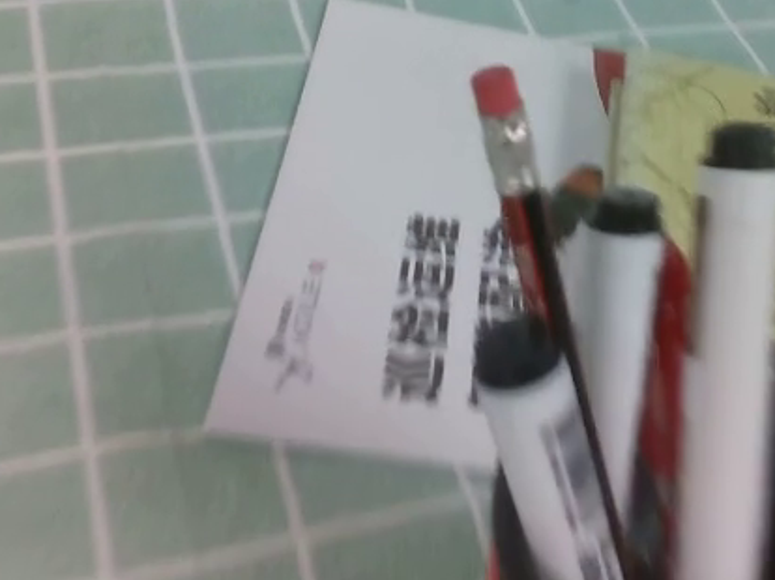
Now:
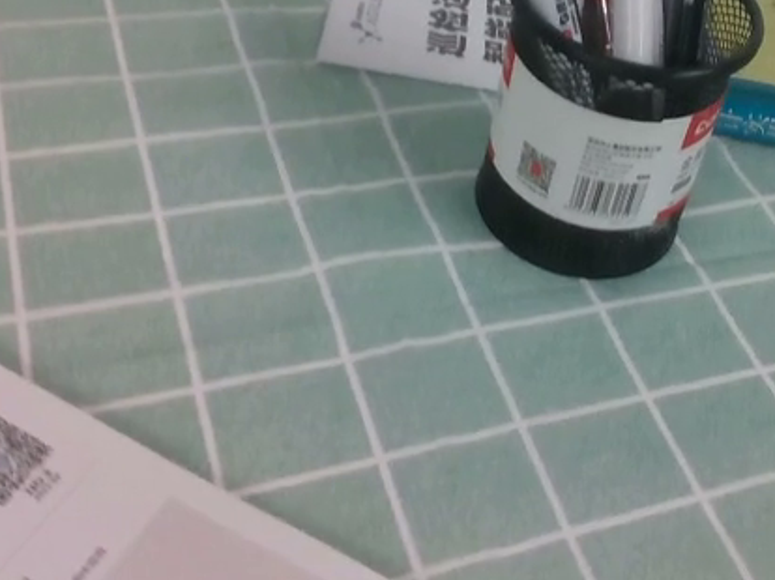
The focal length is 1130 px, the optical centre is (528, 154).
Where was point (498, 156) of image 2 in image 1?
out of view
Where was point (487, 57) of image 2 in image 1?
[475, 399]
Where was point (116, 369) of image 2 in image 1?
out of view
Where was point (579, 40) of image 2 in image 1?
out of view
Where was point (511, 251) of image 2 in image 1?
out of view
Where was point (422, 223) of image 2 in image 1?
out of view
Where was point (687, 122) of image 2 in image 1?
out of view
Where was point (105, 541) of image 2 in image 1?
out of view
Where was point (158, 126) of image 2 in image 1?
out of view
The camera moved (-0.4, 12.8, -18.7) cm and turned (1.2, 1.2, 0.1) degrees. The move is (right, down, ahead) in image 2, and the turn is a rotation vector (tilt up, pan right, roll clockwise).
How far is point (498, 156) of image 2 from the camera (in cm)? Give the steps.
Match in image 1: out of view, so can't triangulate
Estimated depth ≈ 42.5 cm
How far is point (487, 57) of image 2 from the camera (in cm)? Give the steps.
Match in image 1: (475, 399)
Lens distortion: small
Corrected for the turn = (475, 399) rotated by (-1.2, -1.2, -0.1) degrees = (451, 424)
Parallax in y = 424 - 57 = 367 px
Pixels from centre = 424 - 154 = 270 px
Depth = (focal length * move down - pixels from centre * move ahead) / parallax = (1130 * 12.8 - 270 * (-18.7)) / 367 = (14464 - (-5049)) / 367 = 19513 / 367 = 53.2 cm
